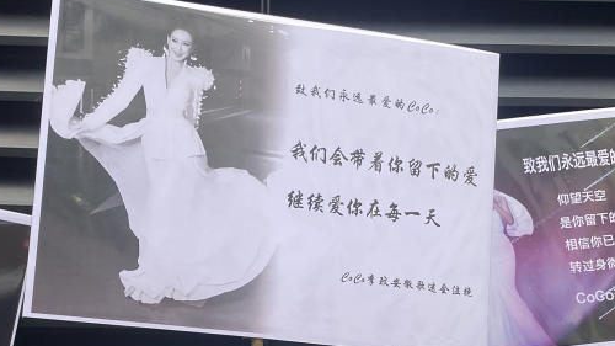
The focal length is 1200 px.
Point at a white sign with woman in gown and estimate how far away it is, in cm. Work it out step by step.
Location: (261, 177)
Edges: (43, 140), (482, 218)
Size in the image = sqrt((482 - 43)**2 + (218 - 140)**2) = 446 px
Real size ~ 42.9 cm
Depth = focal length * real size / size in the image = 1200 * 42.9 / 446 = 115.4 cm
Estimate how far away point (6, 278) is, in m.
1.404
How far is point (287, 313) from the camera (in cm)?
114.5
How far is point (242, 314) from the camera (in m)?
1.138
